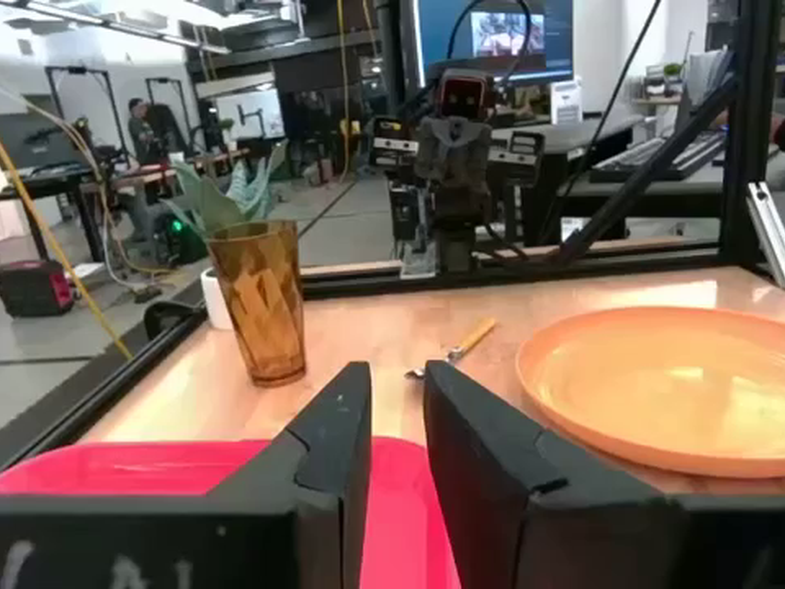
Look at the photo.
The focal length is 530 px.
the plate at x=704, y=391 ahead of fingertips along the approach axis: 29.0 centimeters.
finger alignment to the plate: Right by 28.0 centimeters and down by 16.6 centimeters.
